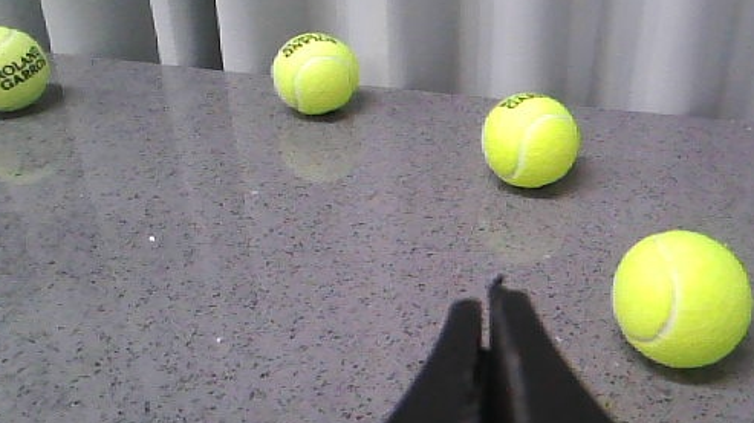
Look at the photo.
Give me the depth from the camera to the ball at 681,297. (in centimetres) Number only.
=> 35.0
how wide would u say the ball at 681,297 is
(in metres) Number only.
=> 0.066
